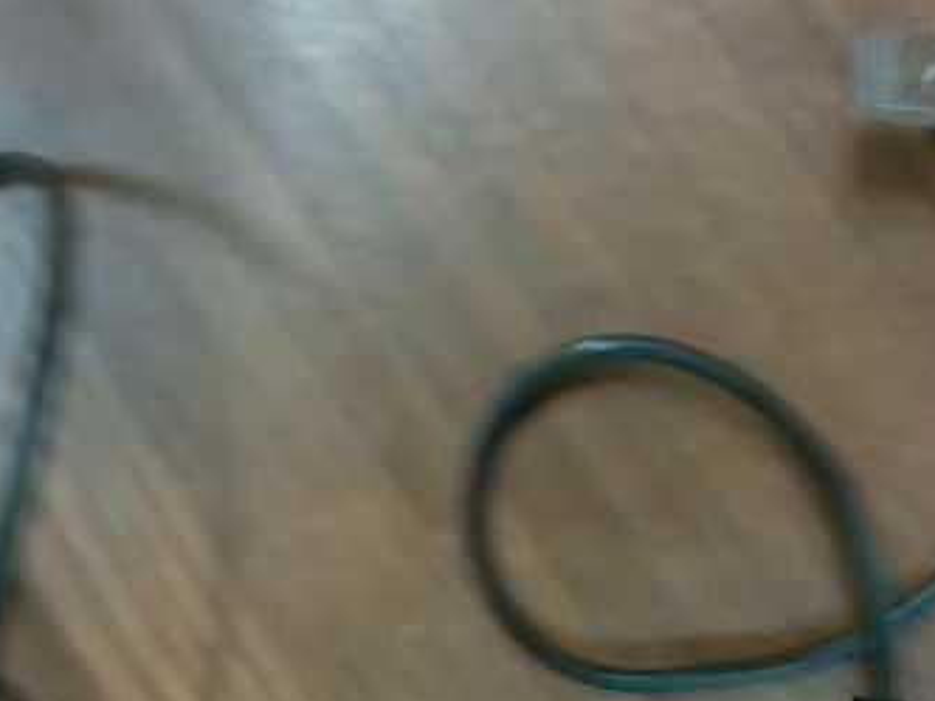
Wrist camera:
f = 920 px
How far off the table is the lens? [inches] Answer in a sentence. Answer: The camera is at 5.6 inches.
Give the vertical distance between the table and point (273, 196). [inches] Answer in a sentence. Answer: It's 0.0 inches up.
